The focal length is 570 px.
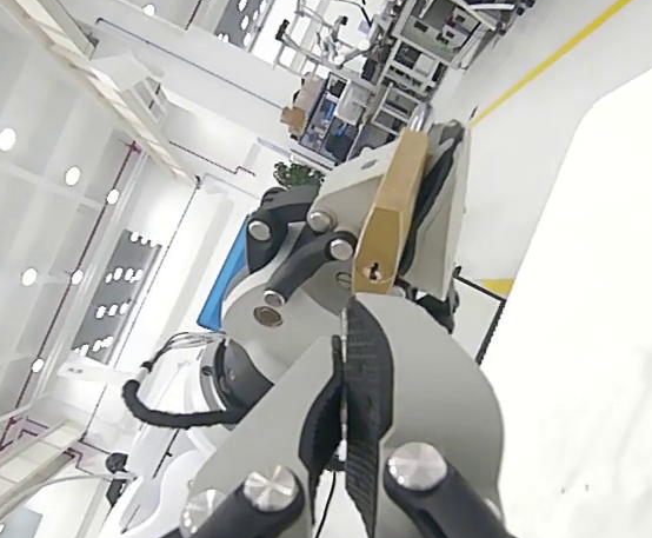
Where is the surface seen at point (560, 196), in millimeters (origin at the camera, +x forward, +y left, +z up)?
(546, -228, 70)

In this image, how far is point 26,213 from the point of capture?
198.89 inches

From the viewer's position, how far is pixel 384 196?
6.08 inches

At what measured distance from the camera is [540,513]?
0.362 meters

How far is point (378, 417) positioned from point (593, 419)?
30.9cm

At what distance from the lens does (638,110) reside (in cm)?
47.5

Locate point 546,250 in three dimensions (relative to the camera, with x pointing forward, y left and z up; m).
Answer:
(0.525, -0.208, 0.019)

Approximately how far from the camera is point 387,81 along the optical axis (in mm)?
5303

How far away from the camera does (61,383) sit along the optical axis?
586.6 centimetres

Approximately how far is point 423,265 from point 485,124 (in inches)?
154.34

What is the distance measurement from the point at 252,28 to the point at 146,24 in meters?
2.095

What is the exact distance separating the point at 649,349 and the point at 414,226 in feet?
0.818

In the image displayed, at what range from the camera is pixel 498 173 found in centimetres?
310.8

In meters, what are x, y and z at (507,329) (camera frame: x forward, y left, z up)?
(0.530, -0.176, -0.055)

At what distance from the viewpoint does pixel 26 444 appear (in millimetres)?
5685

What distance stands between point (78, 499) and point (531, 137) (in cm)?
512.9

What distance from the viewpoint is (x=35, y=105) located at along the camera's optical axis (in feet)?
15.405

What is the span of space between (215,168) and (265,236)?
6227 millimetres
